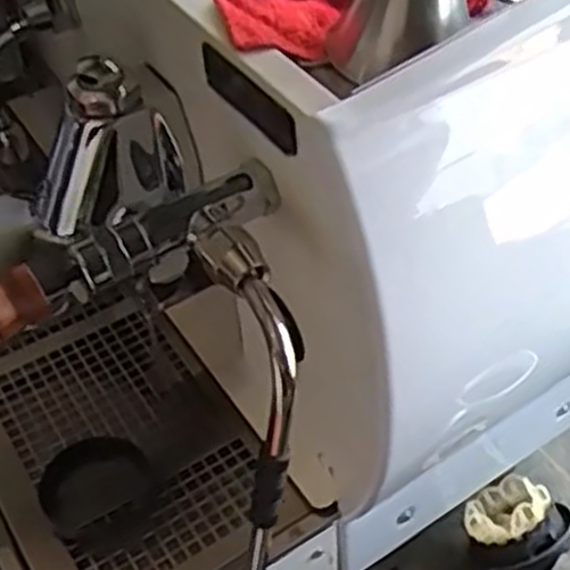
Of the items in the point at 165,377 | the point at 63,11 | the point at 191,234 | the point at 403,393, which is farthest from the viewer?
the point at 165,377

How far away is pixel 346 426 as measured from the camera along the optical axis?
0.538m

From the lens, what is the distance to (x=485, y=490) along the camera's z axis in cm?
69.5

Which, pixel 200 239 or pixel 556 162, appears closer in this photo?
pixel 200 239

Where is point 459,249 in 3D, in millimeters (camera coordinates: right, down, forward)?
(100, -20, 494)

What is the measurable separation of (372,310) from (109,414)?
29.1 centimetres

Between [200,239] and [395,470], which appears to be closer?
[200,239]

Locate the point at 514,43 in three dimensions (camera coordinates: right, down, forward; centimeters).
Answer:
(10.4, -10.9, 38.8)

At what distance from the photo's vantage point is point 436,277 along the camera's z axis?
0.491m

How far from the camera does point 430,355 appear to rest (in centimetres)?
50.7

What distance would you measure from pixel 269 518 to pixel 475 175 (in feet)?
0.707

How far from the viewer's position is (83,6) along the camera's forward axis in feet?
1.905

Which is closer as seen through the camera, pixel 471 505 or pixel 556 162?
pixel 556 162

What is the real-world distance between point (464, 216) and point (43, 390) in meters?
0.349

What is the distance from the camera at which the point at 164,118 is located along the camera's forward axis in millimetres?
495

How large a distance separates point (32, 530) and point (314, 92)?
13.23 inches

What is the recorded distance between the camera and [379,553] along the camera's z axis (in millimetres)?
635

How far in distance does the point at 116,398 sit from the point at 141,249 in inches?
10.44

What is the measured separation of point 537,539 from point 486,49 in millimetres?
406

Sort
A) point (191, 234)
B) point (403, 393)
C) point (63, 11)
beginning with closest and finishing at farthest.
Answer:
point (191, 234) < point (403, 393) < point (63, 11)

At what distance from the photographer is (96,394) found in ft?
2.143

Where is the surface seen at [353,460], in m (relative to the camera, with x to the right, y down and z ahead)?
(0.043, 0.109, 0.543)

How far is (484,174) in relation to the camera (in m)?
0.482
